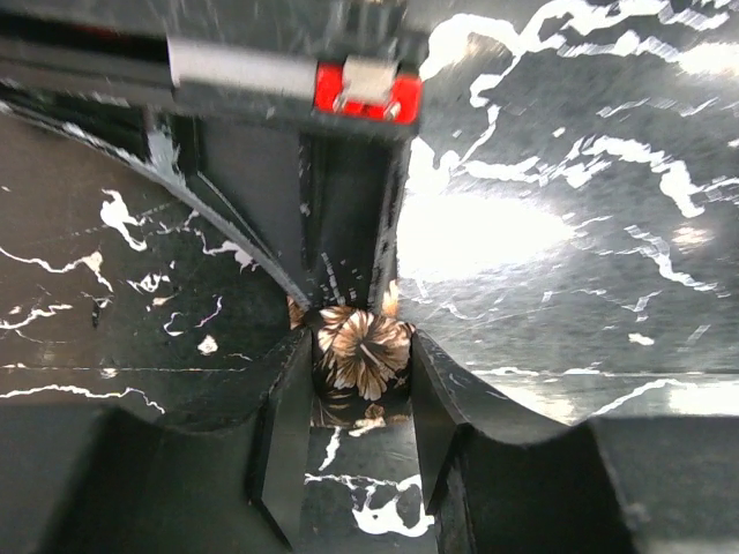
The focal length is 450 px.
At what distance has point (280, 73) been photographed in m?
0.09

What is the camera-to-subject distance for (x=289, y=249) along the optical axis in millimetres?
131

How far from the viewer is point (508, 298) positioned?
172mm

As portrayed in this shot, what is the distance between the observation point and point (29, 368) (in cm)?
15.7

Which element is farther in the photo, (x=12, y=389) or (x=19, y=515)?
(x=12, y=389)

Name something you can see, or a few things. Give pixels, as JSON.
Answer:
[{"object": "tie", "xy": [360, 352]}]

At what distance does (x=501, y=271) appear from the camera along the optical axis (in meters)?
0.17

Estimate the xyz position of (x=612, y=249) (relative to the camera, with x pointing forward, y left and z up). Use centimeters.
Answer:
(17.5, -9.4, 1.2)

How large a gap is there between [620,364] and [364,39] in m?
0.16

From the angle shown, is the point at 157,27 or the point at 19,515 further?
the point at 157,27

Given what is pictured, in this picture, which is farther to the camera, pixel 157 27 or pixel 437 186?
pixel 437 186

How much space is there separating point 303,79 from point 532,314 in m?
0.13

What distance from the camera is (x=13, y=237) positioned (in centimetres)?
15.4

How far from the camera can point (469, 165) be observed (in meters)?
0.17

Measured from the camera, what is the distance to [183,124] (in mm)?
109

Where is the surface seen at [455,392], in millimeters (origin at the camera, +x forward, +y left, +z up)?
(90, -17, -22)

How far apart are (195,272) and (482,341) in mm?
109

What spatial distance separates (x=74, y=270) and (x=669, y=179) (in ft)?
0.74
